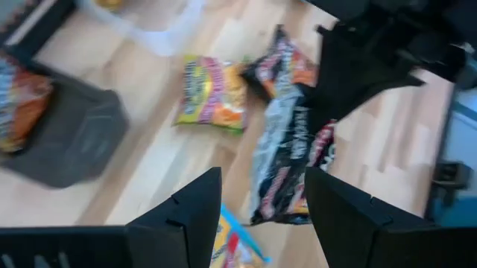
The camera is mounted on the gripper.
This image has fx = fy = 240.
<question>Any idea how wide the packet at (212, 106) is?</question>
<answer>3.9 inches</answer>
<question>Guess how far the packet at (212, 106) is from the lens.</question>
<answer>14.7 inches</answer>
